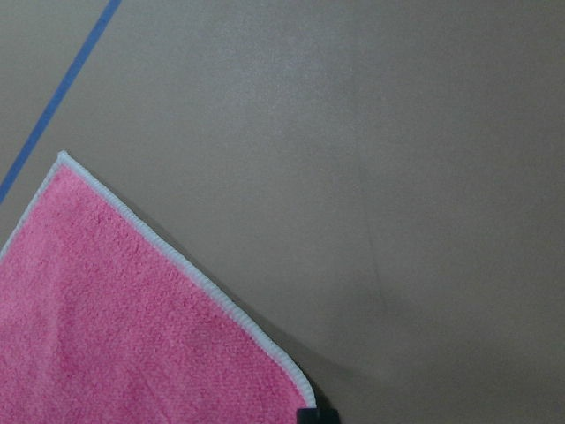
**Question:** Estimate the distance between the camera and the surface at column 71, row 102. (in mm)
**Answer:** 269 millimetres

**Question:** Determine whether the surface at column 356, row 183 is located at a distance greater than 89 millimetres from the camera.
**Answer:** yes

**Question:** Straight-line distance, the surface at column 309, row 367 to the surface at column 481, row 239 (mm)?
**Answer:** 92 millimetres

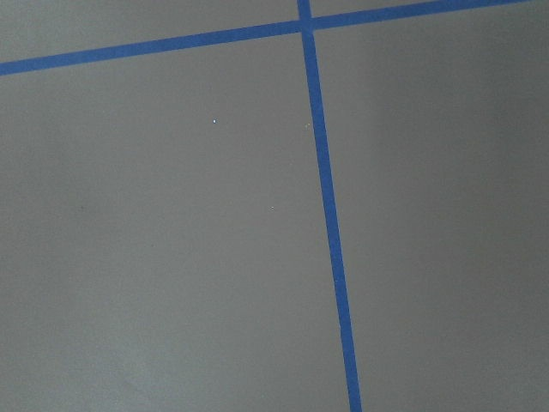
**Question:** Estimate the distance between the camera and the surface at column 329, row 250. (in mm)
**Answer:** 336 millimetres

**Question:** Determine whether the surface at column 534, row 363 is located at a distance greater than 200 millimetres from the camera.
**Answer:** yes

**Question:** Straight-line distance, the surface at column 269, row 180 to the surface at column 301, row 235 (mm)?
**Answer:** 53 millimetres

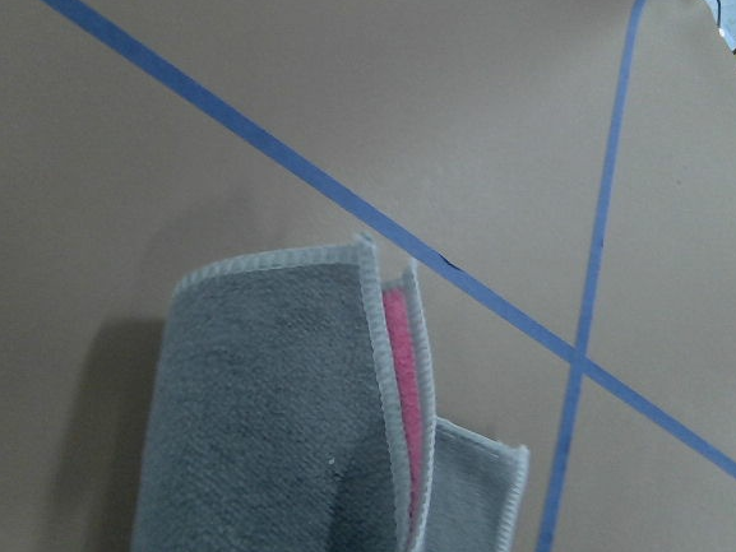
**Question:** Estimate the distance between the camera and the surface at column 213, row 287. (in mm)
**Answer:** 196 millimetres

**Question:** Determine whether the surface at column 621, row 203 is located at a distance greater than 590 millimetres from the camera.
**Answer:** no

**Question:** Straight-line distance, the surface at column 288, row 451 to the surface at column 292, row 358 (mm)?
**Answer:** 29 millimetres

